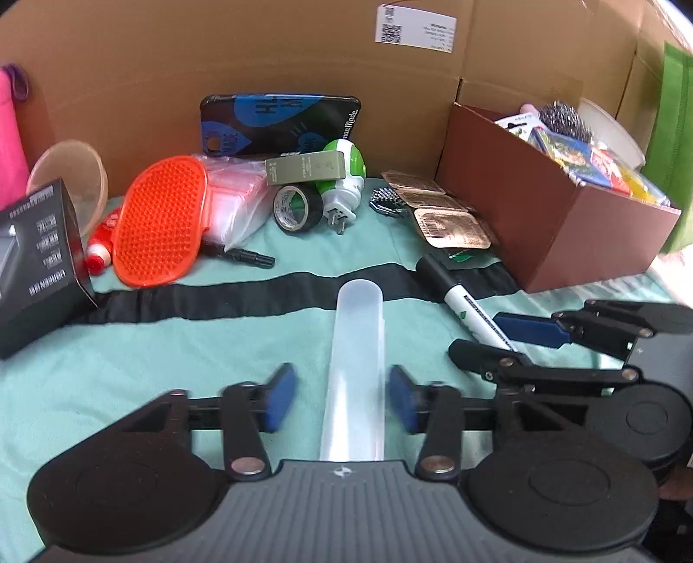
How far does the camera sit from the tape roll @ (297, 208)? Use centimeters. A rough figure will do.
25 centimetres.
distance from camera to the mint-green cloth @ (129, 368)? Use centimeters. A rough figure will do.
15 centimetres.
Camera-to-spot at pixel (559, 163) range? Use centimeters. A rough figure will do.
18 centimetres.
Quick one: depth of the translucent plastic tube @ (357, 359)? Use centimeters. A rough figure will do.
15 centimetres.
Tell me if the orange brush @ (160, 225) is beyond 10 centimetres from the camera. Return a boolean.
True
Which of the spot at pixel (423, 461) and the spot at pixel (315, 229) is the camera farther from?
The spot at pixel (315, 229).
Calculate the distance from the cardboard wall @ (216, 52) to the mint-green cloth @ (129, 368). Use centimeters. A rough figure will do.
25 centimetres.
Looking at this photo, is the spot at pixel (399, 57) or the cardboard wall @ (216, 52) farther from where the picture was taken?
The spot at pixel (399, 57).
